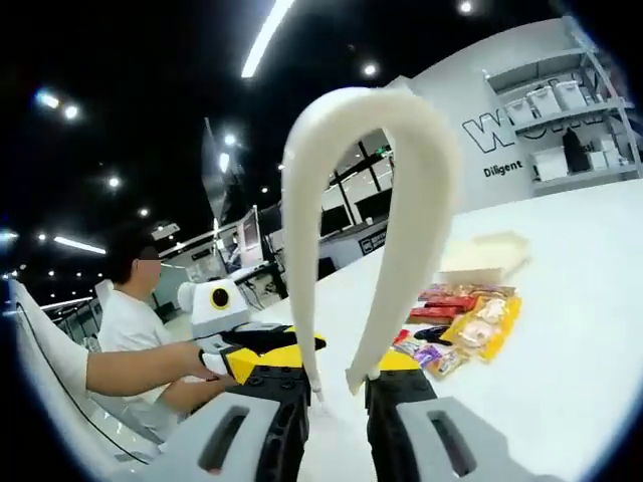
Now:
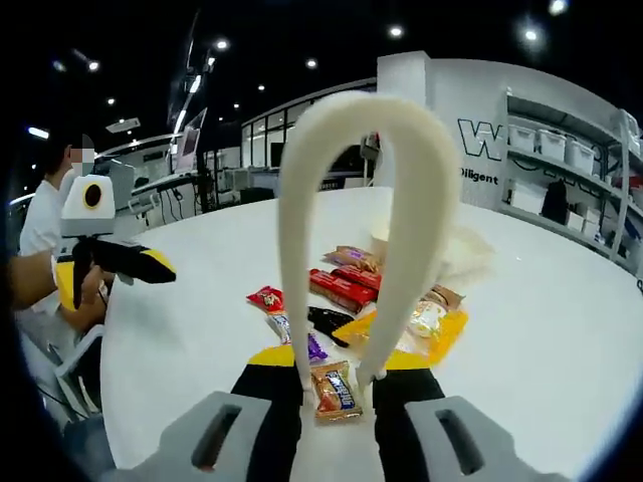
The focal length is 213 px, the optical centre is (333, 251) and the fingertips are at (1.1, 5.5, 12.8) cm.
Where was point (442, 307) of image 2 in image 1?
[503, 300]
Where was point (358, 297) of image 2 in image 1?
[448, 314]
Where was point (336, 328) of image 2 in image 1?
[440, 335]
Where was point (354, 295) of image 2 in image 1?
[445, 314]
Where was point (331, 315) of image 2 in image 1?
[436, 330]
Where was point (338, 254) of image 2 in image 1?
[424, 293]
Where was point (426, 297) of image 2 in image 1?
[490, 297]
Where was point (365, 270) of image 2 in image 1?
[446, 296]
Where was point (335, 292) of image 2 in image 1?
[432, 317]
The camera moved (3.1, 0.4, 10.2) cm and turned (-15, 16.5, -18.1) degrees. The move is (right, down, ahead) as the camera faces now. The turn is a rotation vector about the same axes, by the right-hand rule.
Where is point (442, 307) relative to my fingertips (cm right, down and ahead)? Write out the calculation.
In image 1: (503, 300)
Lens distortion: too large to triangulate
Depth ≈ 16.9 cm
Right of the camera ≈ 9.9 cm
Down from the camera ≈ 5.1 cm
Offset = (right, down, depth) - fingertips = (9.9, 5.1, 16.9) - (1.1, 5.5, 12.8) = (8.8, -0.4, 4.1) cm
Would the fingertips close on that exact spot? no
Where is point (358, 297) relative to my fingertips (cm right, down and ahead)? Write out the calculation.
In image 1: (448, 314)
Lens distortion: too large to triangulate
Depth ≈ 19.3 cm
Right of the camera = (x - centre x) · depth / focal length = (358 - 333) · 19.3 / 213 = 2.3 cm
Down from the camera = (y - centre y) · depth / focal length = (297 - 251) · 19.3 / 213 = 4.2 cm
Offset = (right, down, depth) - fingertips = (2.3, 4.2, 19.3) - (1.1, 5.5, 12.8) = (1.2, -1.3, 6.5) cm
Would the fingertips close on that exact spot? no
